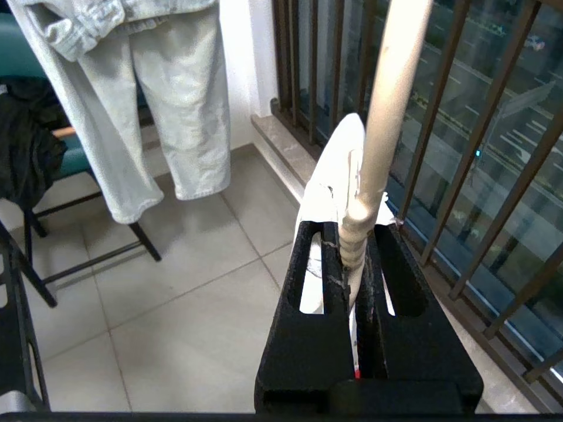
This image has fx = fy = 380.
Need depth of point [70, 364] from the camera. Give it in m.

The camera sees point [70, 364] at a depth of 1.326 meters.

quick check: point [516, 56] or point [46, 251] closer to cam?

The nearer to the camera, of point [516, 56] and point [46, 251], is point [516, 56].

So how far away from us is point [193, 183] in this picture? Give it in m.

Point [193, 183] lies at roughly 1.172 meters from the camera.

